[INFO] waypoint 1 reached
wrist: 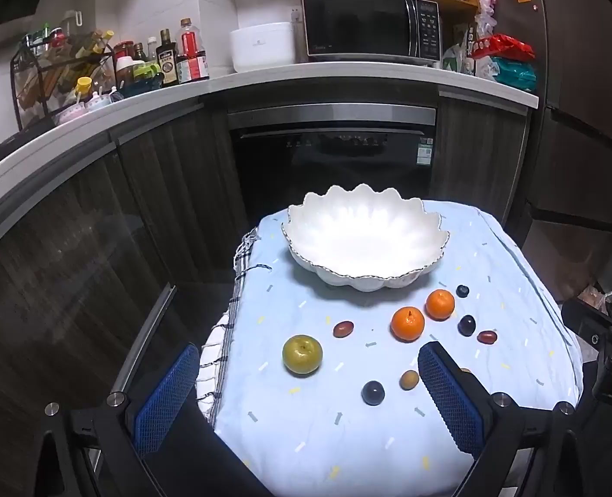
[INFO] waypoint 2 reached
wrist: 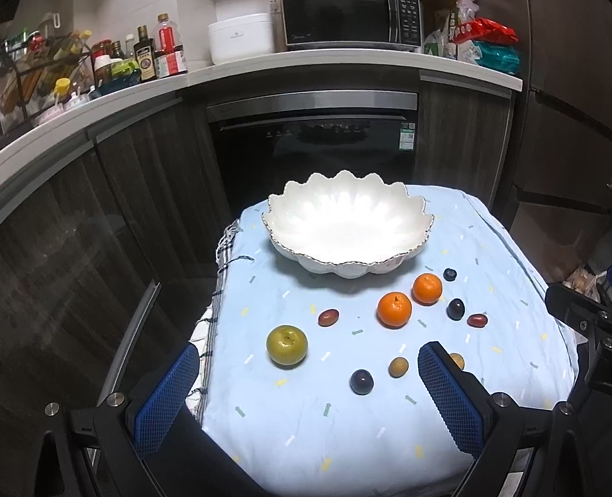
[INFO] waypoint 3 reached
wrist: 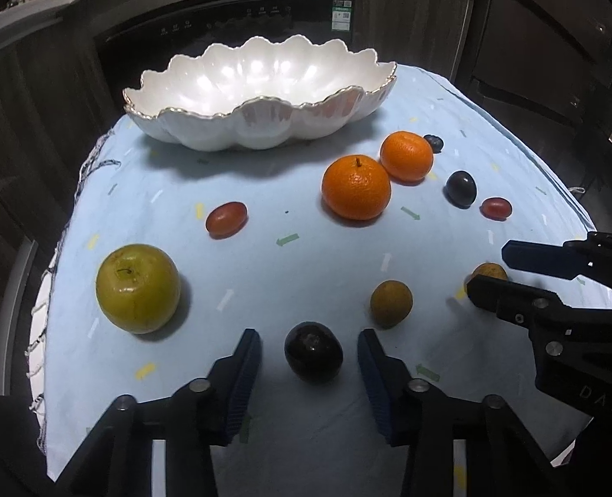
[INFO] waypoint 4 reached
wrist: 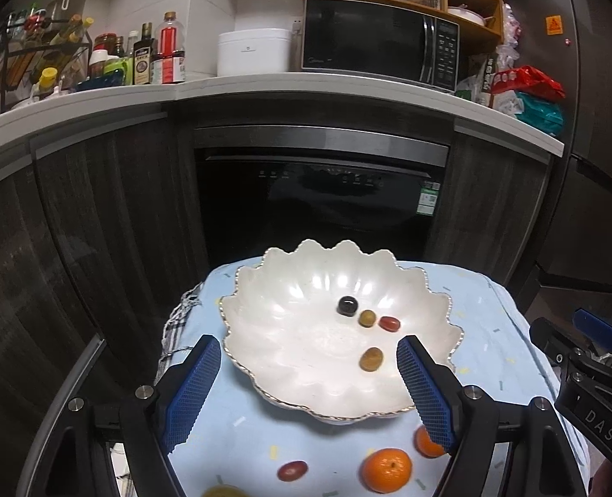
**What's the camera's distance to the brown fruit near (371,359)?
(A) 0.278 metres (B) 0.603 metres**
A

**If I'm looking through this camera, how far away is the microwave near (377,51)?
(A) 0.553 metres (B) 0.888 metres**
A

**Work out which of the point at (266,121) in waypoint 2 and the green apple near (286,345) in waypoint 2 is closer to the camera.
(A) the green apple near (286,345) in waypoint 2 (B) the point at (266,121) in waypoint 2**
A

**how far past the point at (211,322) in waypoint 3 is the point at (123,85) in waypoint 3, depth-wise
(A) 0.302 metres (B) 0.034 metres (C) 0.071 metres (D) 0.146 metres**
A

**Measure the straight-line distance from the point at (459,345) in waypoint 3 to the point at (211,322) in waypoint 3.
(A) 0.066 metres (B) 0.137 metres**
B

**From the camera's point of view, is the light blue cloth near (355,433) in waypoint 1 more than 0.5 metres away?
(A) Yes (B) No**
B

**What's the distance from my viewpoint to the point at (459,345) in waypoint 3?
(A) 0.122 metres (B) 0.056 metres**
A

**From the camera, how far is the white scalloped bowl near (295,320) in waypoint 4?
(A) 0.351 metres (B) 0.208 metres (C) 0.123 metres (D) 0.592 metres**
A

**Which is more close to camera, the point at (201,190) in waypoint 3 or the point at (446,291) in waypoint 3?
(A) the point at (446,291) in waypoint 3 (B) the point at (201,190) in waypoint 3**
A

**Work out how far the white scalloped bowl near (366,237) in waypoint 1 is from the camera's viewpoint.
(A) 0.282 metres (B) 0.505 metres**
B

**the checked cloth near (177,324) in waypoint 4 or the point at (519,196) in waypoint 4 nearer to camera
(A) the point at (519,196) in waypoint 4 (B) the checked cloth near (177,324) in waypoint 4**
B

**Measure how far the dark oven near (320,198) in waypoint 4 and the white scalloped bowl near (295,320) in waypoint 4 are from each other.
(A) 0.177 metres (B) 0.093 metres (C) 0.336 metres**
C

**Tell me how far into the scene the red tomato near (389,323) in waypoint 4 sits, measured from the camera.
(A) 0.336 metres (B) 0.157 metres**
A

